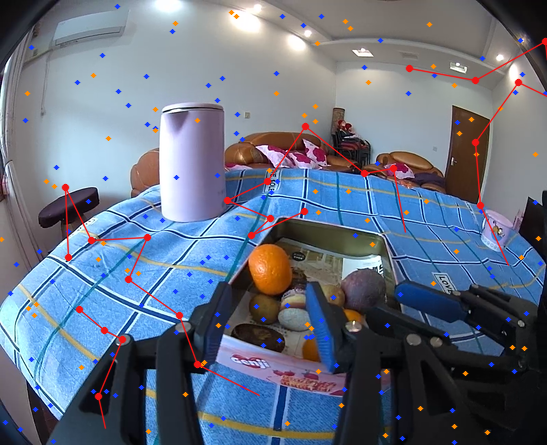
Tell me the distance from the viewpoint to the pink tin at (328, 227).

10.8 inches, roughly.

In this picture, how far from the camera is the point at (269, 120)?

The depth is 110.1 inches.

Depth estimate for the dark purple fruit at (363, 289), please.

Depth: 6.7 inches.

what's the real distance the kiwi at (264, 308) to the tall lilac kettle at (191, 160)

Just about 10.8 inches.

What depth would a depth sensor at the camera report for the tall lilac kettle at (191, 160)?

Approximately 12.8 inches.

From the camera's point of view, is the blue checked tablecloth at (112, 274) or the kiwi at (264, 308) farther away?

The blue checked tablecloth is further away.

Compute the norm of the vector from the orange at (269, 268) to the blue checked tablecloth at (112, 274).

8.1 inches or so.

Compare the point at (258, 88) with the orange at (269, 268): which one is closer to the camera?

The orange at (269, 268) is closer.

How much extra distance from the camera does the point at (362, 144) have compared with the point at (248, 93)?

The point at (362, 144) is farther by 46.6 inches.

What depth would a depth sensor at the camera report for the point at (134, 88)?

54.4 inches, roughly.

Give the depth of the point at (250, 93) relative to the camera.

94.2 inches or so.

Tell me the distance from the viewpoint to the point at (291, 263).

10.6 inches, roughly.

